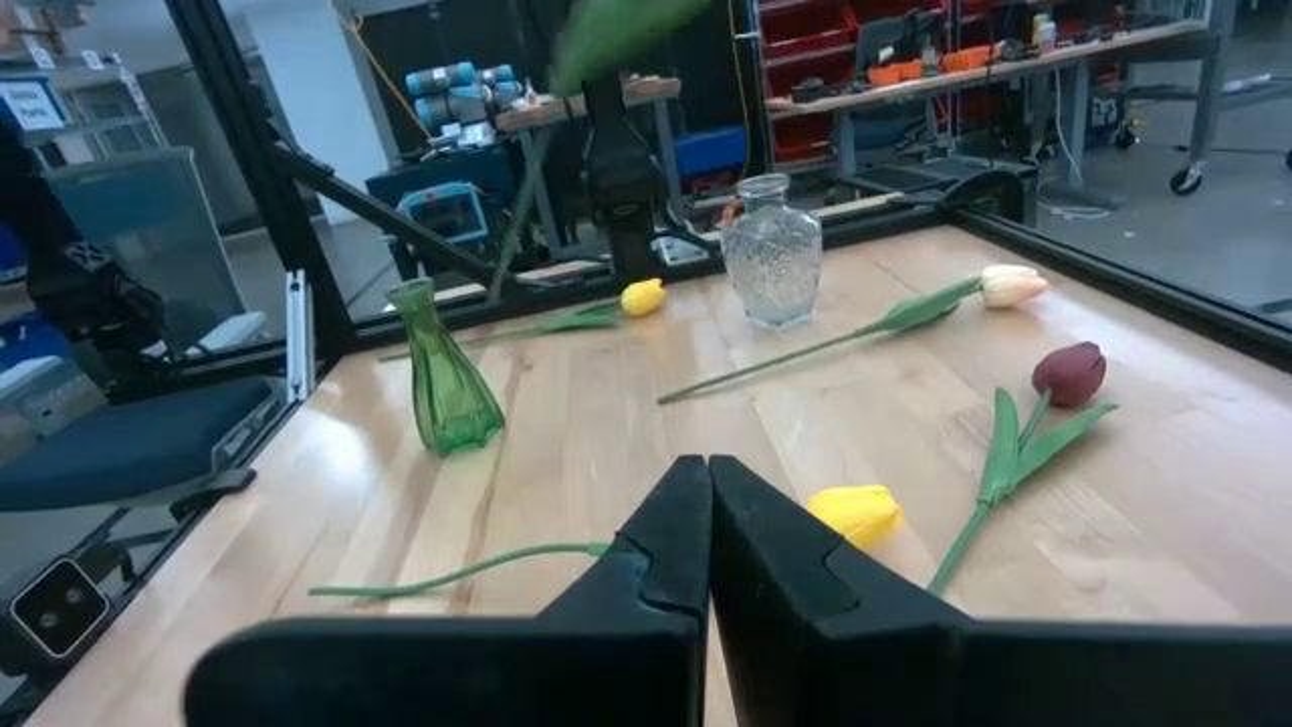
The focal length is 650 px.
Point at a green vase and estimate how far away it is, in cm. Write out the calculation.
Pixel: (455, 404)
Endpoints: (393, 290), (472, 447)
Size in pixels = √((472 − 393)² + (447 − 290)²) = 176 px
Actual size ≈ 13.1 cm
Distance from the camera = focal length × actual size / size in pixels = 650 × 13.1 / 176 = 48.4 cm
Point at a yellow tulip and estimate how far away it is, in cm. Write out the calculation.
Pixel: (858, 511)
Endpoints: (833, 489), (891, 532)
Size in pixels = √((891 − 833)² + (532 − 489)²) = 72 px
Actual size ≈ 3.2 cm
Distance from the camera = focal length × actual size / size in pixels = 650 × 3.2 / 72 = 28.9 cm
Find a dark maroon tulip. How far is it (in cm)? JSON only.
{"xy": [1070, 370], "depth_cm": 38.6}
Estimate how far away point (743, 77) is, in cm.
423.1
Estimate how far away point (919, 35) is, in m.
3.27
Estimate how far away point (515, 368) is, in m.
0.63
